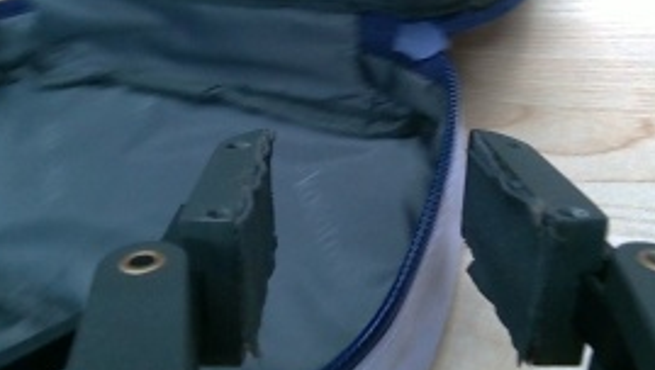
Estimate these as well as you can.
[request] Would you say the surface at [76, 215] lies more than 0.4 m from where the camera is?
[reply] No
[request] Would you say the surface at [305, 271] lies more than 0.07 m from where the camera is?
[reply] Yes
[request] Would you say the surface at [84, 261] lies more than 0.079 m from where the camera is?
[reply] Yes
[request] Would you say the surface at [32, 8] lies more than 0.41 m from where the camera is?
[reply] No
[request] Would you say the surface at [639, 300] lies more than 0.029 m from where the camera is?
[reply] Yes
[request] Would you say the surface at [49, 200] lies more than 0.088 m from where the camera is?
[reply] Yes
